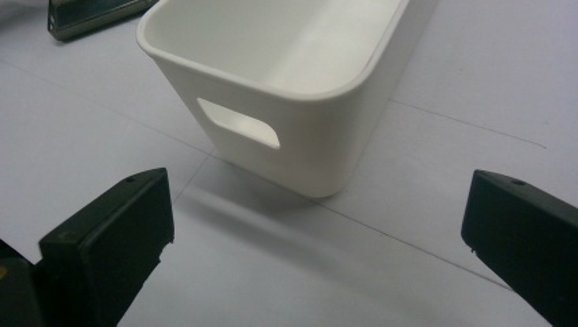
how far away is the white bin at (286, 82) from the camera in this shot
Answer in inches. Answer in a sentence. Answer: The estimated depth of the white bin at (286, 82) from the camera is 8.8 inches.
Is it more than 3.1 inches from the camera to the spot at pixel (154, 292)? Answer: yes
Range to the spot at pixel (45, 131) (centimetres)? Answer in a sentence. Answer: The spot at pixel (45, 131) sits 23.0 centimetres from the camera.
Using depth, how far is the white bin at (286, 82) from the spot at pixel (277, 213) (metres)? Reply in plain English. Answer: Straight-line distance, the white bin at (286, 82) to the spot at pixel (277, 213): 0.102 metres.
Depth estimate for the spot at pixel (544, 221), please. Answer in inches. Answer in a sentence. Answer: The spot at pixel (544, 221) appears at a camera distance of 2.6 inches.
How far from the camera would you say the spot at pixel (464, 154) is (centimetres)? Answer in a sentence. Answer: Seen from the camera, the spot at pixel (464, 154) lies at a depth of 18.3 centimetres.
